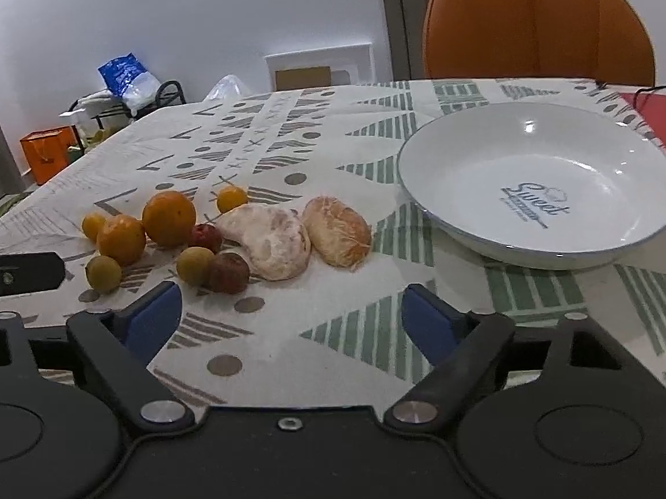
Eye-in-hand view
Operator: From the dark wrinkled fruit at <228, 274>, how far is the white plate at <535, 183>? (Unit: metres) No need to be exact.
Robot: Approx. 0.23 m.
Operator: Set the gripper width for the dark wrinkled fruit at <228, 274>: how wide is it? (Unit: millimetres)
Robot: Approx. 26 mm.
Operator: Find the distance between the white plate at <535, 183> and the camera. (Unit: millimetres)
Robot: Approx. 288 mm.
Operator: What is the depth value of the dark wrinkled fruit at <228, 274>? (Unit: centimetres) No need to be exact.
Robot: Approx. 26 cm.
